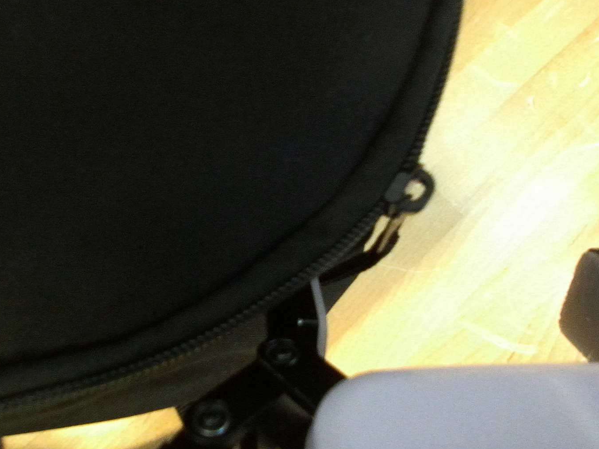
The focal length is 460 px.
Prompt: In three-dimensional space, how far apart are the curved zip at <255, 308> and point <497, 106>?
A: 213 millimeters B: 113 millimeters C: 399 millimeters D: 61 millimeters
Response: A

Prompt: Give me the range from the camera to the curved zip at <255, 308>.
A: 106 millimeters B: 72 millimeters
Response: A

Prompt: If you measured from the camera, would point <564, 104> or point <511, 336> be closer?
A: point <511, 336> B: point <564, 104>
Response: A

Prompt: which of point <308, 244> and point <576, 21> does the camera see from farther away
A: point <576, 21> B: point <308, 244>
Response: A

